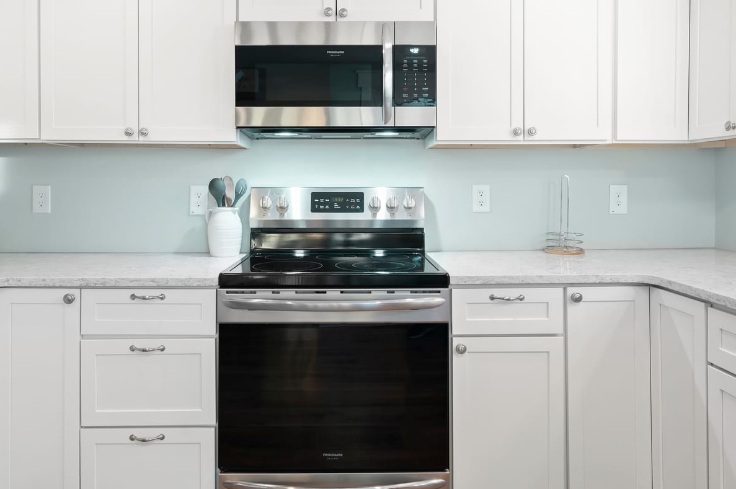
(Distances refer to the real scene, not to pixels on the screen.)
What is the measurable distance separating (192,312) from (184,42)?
43.0 inches

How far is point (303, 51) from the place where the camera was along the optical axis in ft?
6.72

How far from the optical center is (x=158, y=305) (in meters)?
1.85

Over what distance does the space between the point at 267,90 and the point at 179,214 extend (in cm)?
77

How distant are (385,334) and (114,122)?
1.38 metres

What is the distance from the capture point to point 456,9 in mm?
2106

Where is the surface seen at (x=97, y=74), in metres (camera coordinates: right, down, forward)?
(-1.11, -0.70, 2.07)

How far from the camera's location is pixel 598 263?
2.16 m

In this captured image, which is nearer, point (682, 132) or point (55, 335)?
point (55, 335)

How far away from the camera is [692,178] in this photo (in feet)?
8.36

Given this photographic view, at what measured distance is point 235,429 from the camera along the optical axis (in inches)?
74.0

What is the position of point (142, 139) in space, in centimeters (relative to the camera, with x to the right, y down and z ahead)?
(-93, -44, 211)

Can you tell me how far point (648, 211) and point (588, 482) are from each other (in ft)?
4.21

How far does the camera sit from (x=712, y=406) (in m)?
1.65

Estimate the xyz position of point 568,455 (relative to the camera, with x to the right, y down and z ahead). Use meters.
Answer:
(0.71, 0.74, 1.97)

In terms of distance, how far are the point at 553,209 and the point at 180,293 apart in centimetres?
172

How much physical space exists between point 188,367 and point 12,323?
2.07 feet

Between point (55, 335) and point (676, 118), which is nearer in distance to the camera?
point (55, 335)

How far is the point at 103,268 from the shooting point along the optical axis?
6.55 ft

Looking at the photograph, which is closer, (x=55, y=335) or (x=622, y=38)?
(x=55, y=335)

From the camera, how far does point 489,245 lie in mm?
2530
